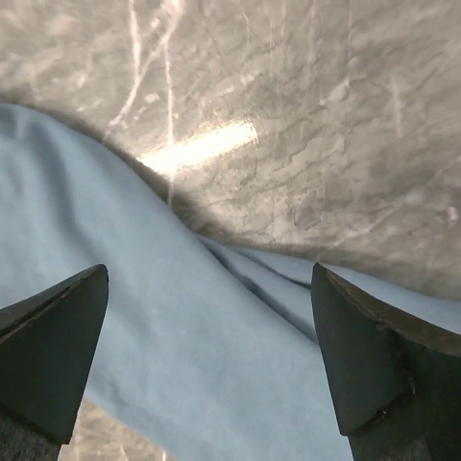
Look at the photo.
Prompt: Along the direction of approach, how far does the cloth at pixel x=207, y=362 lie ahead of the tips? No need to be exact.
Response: 0.01 meters.

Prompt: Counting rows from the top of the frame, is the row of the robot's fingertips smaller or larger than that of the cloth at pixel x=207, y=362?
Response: Smaller.

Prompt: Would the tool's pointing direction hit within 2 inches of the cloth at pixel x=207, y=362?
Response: No.

